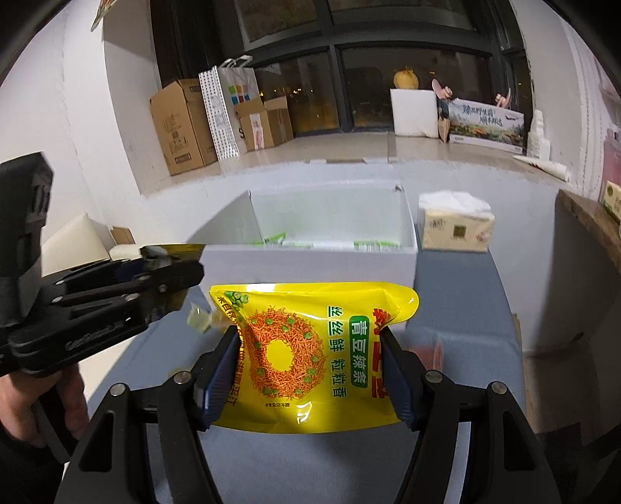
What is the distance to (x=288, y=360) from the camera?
0.349 ft

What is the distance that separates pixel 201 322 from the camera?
0.32m

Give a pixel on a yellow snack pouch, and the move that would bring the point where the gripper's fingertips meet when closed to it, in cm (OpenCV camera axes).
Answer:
(311,357), offset (0.1, 0.5, -2.4)

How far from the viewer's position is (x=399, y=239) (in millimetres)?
396

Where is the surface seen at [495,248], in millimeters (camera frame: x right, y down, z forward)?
(487, -51, 470)

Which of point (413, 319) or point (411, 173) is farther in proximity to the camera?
point (411, 173)

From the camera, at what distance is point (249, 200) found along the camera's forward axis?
1.455ft

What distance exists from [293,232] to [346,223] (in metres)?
0.11

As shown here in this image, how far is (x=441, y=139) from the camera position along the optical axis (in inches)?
24.43

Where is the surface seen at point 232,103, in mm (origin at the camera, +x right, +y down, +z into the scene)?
(-290, -648, 743)

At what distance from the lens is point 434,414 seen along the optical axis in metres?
0.05

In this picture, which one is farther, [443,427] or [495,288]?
[495,288]

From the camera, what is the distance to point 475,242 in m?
0.34

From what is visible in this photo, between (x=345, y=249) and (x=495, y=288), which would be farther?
(x=495, y=288)

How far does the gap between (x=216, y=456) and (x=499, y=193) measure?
2.234 feet

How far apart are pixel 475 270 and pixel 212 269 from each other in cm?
40.1

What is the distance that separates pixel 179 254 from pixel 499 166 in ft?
2.06

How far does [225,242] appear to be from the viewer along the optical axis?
38.2 centimetres
